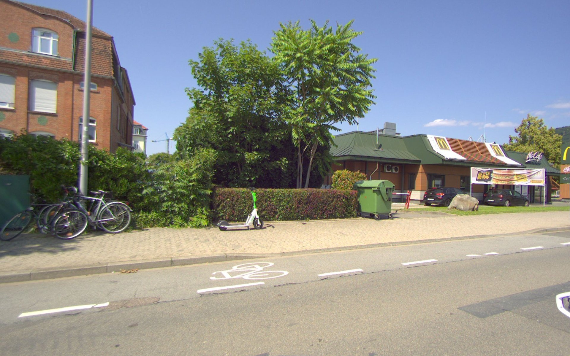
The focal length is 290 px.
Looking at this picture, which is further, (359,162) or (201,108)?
(359,162)

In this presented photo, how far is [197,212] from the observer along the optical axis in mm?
8258

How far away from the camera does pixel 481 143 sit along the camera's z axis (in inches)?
1025

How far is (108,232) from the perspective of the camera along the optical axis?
22.8 feet

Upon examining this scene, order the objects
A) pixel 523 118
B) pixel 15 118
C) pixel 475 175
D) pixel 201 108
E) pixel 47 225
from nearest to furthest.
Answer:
pixel 47 225
pixel 201 108
pixel 475 175
pixel 15 118
pixel 523 118

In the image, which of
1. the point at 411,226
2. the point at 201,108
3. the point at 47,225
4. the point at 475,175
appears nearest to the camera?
the point at 47,225

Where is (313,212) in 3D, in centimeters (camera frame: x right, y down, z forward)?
(90, 109, 1009)

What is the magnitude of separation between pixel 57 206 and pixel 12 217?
0.88m

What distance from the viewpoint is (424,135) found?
922 inches

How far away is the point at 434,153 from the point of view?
21844mm

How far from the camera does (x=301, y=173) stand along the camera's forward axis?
12600 millimetres

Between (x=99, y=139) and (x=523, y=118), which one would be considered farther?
(x=523, y=118)

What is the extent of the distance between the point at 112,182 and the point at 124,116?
37.5 m

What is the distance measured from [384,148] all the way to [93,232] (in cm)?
2033

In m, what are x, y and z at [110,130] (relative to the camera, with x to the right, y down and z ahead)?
(-16.25, -4.38, 26.96)

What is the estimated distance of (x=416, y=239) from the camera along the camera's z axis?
26.0 ft

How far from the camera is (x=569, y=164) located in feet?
75.0

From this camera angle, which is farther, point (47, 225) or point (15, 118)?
point (15, 118)

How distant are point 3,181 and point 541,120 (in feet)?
207

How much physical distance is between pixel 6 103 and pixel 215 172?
22300 mm

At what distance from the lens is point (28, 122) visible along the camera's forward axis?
22.7 m

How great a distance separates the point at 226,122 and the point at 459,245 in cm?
771

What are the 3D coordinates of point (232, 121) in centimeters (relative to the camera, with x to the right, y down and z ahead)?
(-211, -216, 1125)
